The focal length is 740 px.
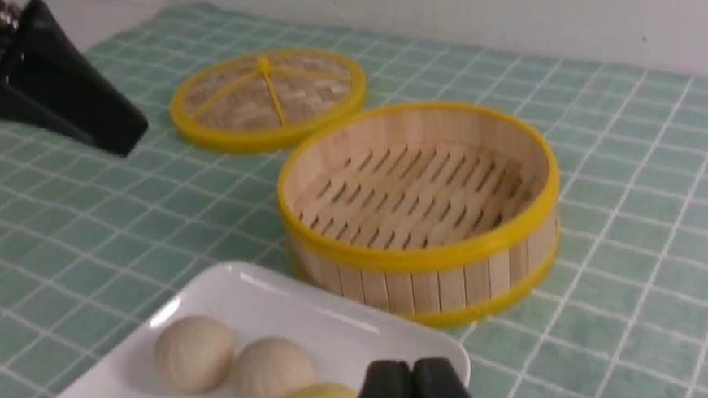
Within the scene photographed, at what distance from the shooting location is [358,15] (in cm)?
101.9

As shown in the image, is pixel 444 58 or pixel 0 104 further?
pixel 444 58

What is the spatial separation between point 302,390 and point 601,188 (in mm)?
346

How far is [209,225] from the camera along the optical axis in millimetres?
662

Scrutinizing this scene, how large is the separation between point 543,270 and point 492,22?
44.8 cm

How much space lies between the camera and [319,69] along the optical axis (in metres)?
0.892

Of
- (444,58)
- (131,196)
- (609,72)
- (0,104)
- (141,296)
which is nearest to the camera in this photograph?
(0,104)

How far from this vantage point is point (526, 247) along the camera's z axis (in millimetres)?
520

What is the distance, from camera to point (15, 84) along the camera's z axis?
33.3 centimetres

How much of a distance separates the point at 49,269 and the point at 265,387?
0.937 feet

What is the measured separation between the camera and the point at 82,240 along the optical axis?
675mm

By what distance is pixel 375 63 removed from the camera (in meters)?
0.961

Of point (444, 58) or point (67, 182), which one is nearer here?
point (67, 182)

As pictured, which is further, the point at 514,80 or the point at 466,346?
the point at 514,80

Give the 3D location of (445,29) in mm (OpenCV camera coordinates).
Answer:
(118, -217, 951)

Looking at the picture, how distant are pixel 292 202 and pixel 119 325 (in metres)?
0.160

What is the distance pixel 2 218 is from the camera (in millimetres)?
732

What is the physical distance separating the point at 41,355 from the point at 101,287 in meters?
0.076

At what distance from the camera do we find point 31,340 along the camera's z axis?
1.861 ft

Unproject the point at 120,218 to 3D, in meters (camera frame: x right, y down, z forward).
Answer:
(-0.218, 0.018, 0.698)

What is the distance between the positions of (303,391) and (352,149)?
26.9 centimetres

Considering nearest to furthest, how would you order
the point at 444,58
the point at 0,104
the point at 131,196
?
the point at 0,104 → the point at 131,196 → the point at 444,58

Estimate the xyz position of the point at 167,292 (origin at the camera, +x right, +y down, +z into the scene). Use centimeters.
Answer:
(-14.8, 7.4, 59.0)
